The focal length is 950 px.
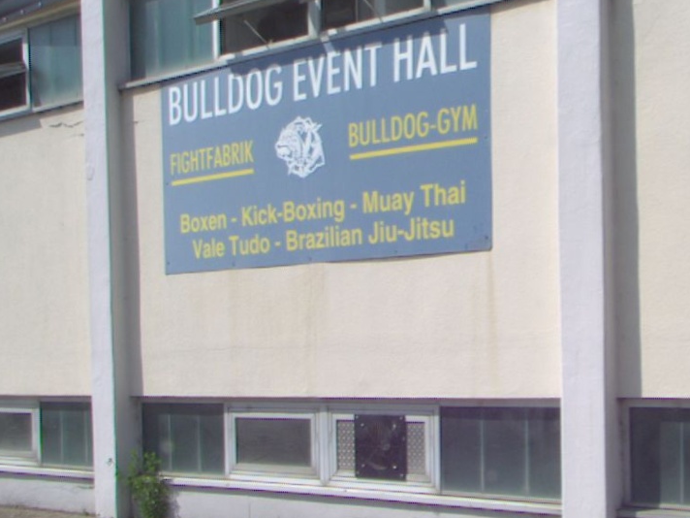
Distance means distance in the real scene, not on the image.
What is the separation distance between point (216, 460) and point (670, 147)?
4162 mm

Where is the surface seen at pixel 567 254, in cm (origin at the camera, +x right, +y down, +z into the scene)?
(133, -3, 559)

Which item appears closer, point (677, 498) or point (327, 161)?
point (677, 498)

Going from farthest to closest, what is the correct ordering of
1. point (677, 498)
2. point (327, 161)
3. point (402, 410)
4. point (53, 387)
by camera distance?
1. point (53, 387)
2. point (327, 161)
3. point (402, 410)
4. point (677, 498)

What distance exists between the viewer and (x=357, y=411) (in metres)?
6.70

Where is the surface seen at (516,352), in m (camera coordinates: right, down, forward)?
(1.09, 0.56, 5.92)

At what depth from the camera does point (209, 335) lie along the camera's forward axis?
24.9 feet

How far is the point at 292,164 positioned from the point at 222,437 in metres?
2.11

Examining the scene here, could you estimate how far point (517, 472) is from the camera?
586cm

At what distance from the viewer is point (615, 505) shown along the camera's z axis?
5.35 metres

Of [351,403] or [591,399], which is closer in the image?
[591,399]

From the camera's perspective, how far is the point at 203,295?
7.63 m

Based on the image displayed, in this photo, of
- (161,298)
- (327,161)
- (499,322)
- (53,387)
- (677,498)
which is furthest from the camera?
(53,387)

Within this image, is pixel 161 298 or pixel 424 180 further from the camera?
pixel 161 298

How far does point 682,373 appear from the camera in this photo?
206 inches

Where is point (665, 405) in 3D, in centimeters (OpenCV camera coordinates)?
(186, 81, 533)

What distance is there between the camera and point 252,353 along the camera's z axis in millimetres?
7310

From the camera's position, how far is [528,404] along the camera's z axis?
5877mm

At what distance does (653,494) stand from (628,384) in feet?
2.10

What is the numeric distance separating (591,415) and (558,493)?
59 cm

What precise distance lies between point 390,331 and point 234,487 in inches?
71.4

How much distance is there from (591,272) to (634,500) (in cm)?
133

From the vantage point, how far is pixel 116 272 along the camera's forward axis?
8135 millimetres
